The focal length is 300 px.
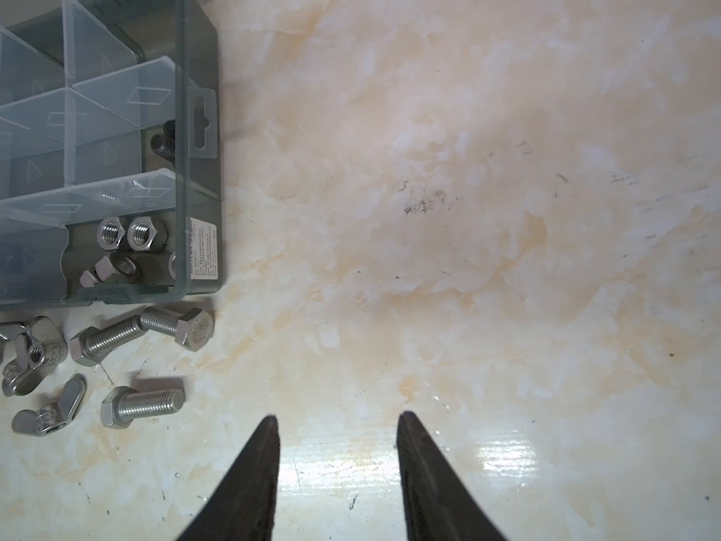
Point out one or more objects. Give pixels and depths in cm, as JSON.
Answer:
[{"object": "case", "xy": [197, 188], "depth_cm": 18.2}, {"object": "silver screws", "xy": [141, 404], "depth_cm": 20.2}]

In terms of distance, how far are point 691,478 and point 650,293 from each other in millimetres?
87

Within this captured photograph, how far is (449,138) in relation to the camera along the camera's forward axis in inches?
7.82

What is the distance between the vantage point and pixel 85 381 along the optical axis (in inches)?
9.04

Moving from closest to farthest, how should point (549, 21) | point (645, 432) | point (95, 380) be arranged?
point (645, 432) → point (549, 21) → point (95, 380)

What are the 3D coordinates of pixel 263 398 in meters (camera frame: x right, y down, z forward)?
(-0.067, 0.081, 0.205)

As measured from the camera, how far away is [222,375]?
211 millimetres

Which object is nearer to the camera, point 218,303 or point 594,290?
point 594,290

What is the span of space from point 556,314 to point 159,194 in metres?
0.255

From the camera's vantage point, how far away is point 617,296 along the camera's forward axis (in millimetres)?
178

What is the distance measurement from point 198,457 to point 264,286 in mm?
122

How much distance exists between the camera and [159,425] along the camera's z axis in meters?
0.216

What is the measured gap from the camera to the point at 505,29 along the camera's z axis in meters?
0.199

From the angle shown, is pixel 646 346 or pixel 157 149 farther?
pixel 157 149

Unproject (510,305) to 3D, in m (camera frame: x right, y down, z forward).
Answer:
(0.088, 0.019, 0.186)

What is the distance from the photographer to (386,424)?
191 millimetres

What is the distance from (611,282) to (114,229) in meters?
0.338

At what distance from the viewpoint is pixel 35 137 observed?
0.215 metres
